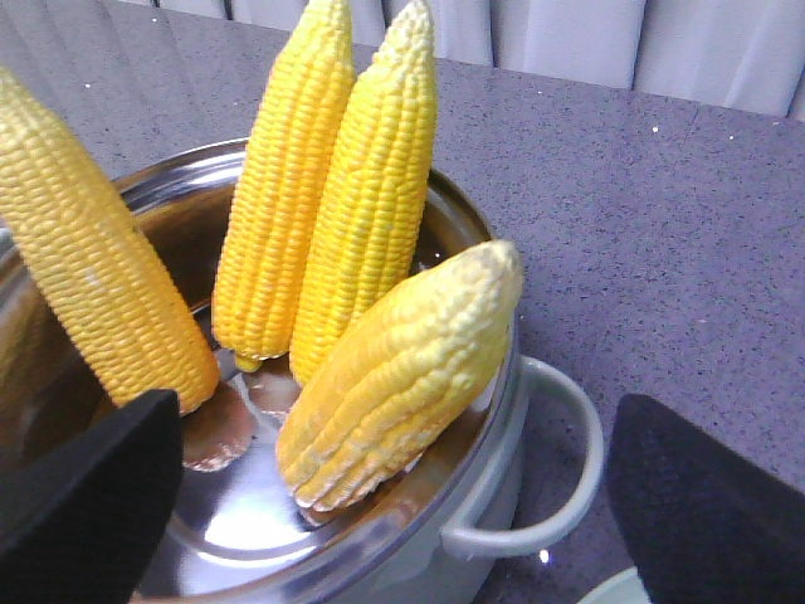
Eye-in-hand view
sideways move to the corn at (x=98, y=273) - 131 mm left.
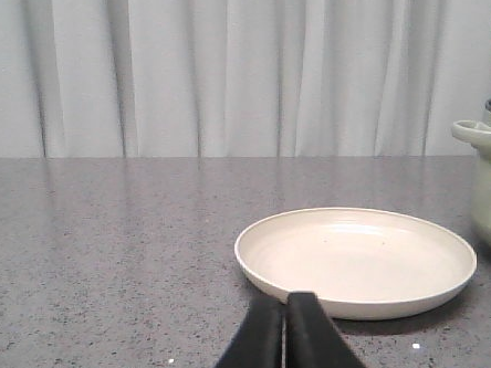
sideways move to the cream plate at (x=374, y=265) - 85 mm right.
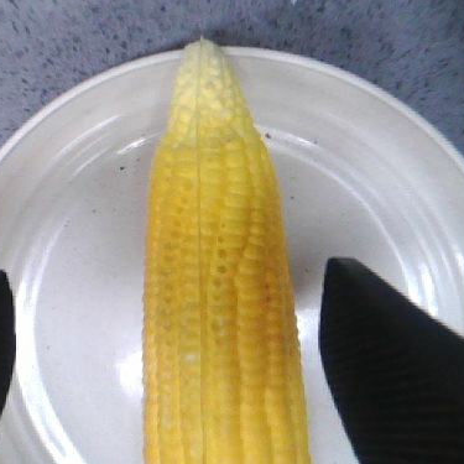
sideways move to the corn at (x=225, y=411) - 18 mm right.
